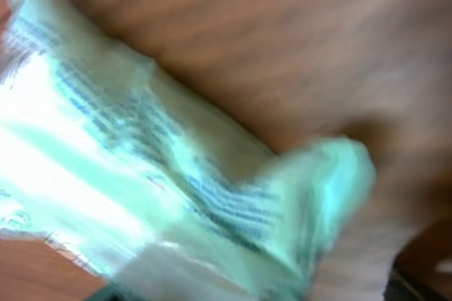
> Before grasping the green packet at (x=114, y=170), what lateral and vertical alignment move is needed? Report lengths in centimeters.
3.6 cm to the left / 3.3 cm up
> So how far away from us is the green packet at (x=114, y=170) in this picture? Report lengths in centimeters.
8.4 cm
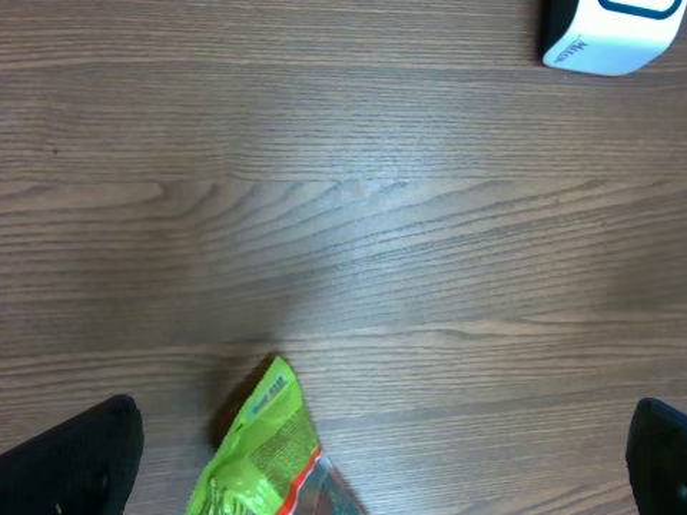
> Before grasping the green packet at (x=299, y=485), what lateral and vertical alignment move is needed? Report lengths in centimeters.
5.7 cm to the left / 21.9 cm down
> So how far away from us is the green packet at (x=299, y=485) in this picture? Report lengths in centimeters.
33.0 cm
